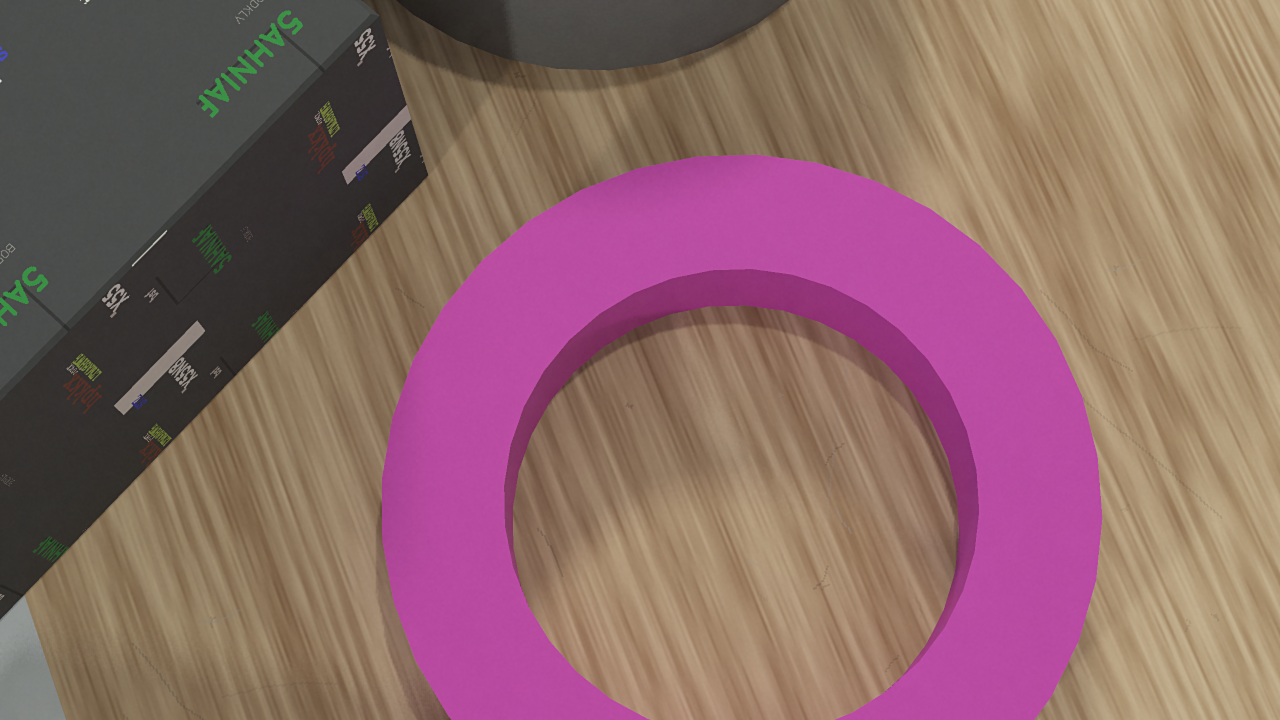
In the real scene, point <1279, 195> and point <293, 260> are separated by 17cm, point to point.
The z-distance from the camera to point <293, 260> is 38cm.
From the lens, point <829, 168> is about 38cm away.
